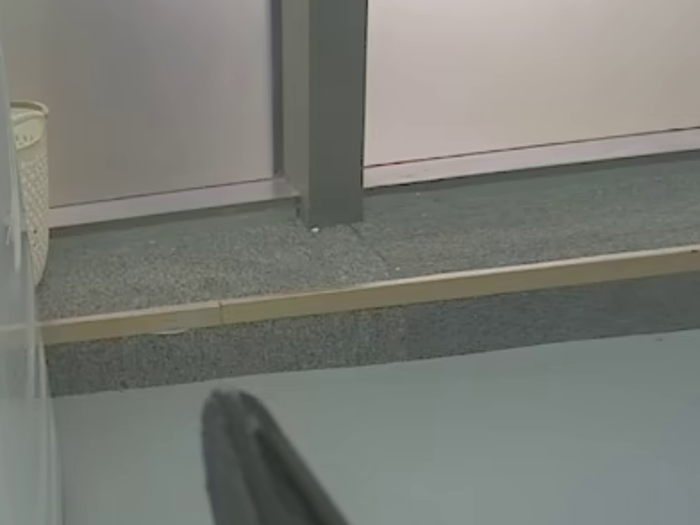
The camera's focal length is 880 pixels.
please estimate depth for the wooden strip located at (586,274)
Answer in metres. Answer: Estimated at 1.309 metres.
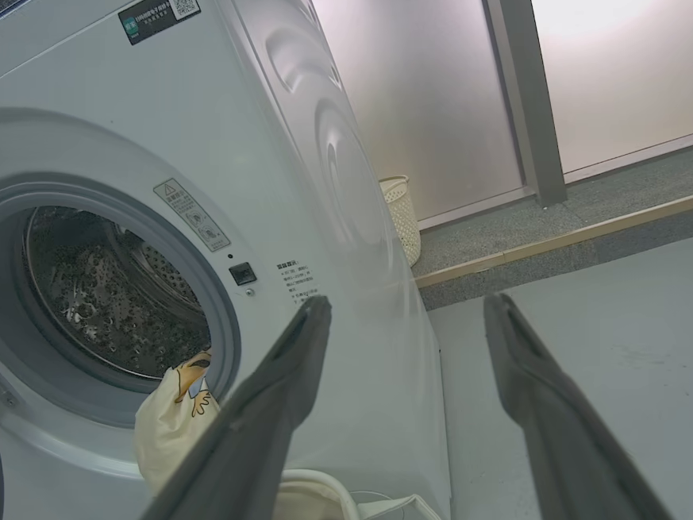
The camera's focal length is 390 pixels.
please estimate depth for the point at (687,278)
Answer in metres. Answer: Estimated at 0.798 metres.
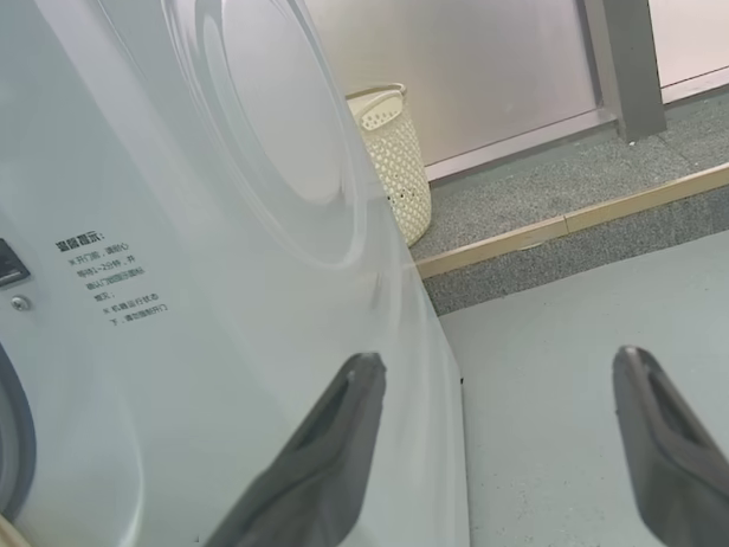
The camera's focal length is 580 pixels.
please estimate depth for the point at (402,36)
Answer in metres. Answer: Estimated at 1.217 metres.
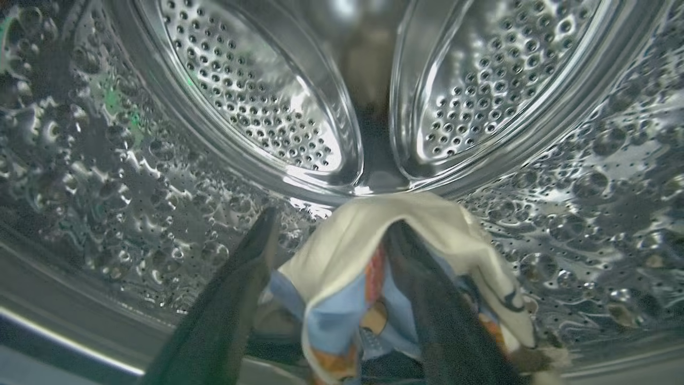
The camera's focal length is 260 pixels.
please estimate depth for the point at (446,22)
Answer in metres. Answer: Estimated at 0.257 metres.
